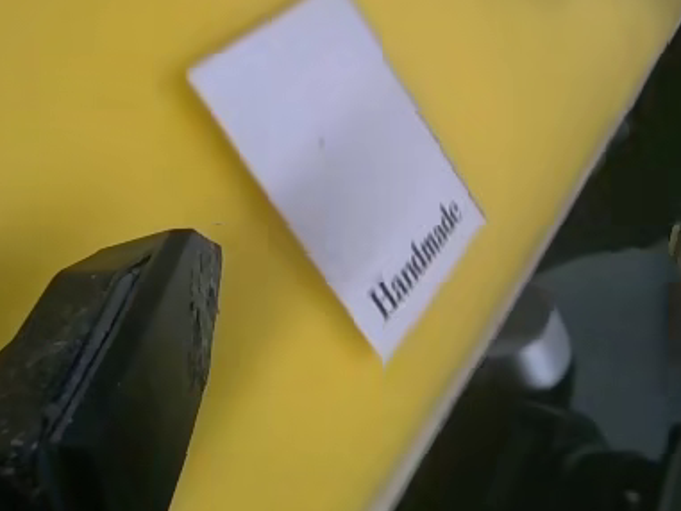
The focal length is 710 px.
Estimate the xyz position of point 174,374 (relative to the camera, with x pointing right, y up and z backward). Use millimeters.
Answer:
(-19, -13, -83)

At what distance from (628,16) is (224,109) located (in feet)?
0.811

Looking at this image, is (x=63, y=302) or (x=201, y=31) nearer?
(x=63, y=302)

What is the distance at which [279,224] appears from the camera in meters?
0.175

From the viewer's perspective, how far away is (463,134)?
230 millimetres

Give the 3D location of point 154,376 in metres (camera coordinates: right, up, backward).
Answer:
(-0.019, -0.012, -0.075)

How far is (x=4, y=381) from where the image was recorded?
6.7cm

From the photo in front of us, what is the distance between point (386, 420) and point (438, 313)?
38mm

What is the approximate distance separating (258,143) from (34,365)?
10.9cm

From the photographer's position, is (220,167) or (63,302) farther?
(220,167)

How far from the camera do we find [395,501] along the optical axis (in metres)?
0.189

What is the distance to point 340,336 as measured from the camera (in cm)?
18.5

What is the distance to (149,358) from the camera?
7.4 centimetres

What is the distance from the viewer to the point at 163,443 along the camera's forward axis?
0.260 feet

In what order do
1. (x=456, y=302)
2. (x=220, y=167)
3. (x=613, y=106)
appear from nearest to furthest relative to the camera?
(x=220, y=167)
(x=456, y=302)
(x=613, y=106)

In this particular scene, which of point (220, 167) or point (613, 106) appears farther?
point (613, 106)

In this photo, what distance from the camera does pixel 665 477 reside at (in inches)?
12.09

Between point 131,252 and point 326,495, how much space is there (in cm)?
10.7

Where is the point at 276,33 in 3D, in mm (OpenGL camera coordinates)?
(-17, 58, -183)

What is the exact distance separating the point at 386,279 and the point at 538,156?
0.331 feet

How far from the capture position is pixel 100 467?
6.4 cm

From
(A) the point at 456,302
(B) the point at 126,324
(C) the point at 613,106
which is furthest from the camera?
(C) the point at 613,106

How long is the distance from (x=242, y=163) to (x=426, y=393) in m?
0.084
